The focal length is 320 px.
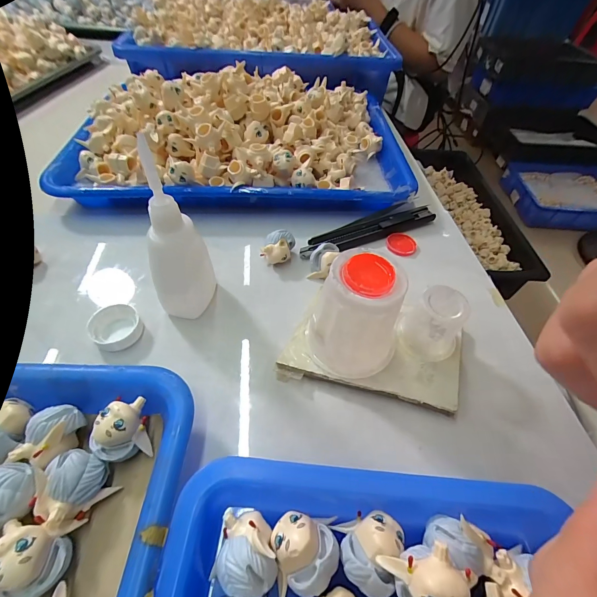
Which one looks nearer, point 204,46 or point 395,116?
point 204,46

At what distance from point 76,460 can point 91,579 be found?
0.158ft

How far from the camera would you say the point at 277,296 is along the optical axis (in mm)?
239

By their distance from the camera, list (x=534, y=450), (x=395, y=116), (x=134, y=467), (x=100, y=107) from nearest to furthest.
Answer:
1. (x=134, y=467)
2. (x=534, y=450)
3. (x=100, y=107)
4. (x=395, y=116)

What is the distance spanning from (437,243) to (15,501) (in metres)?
0.32

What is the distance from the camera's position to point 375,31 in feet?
1.63

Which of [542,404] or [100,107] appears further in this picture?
[100,107]

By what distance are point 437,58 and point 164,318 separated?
0.93 meters

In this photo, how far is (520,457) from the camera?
0.588 feet

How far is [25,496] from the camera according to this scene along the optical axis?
0.14m

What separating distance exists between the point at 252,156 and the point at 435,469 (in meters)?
0.27

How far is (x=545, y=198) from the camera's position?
5.507 ft

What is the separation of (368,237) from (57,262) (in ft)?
0.83

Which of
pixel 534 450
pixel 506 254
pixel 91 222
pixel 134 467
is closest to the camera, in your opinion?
pixel 134 467

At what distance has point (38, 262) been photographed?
0.25 m

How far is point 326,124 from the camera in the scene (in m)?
0.33

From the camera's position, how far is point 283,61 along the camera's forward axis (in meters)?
0.40

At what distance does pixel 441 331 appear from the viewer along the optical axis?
182 mm

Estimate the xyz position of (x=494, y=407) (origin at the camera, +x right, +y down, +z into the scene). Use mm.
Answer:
(119, 66, 193)

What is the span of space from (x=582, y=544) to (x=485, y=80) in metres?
2.51

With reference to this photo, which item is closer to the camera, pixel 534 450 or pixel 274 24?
pixel 534 450

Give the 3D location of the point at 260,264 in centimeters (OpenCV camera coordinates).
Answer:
(-3.1, -2.8, 25.8)

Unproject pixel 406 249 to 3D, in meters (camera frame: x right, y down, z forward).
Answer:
(0.093, -0.042, 0.276)
